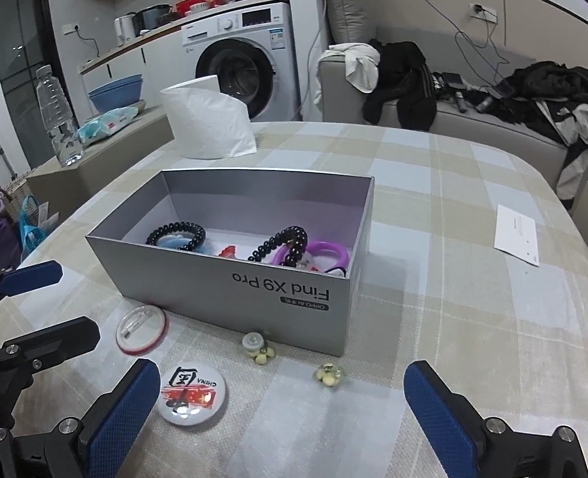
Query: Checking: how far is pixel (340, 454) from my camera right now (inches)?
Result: around 4 inches
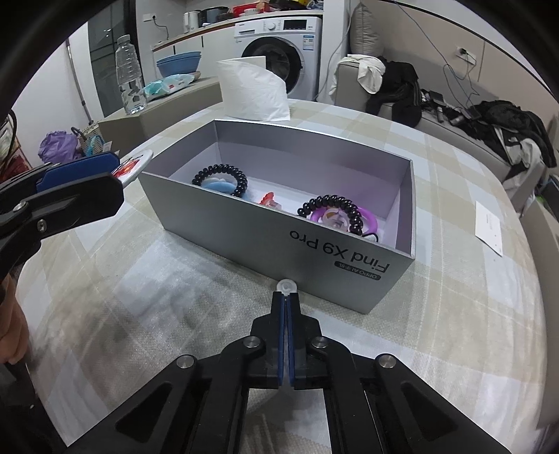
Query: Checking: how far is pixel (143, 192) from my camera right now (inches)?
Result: around 8 inches
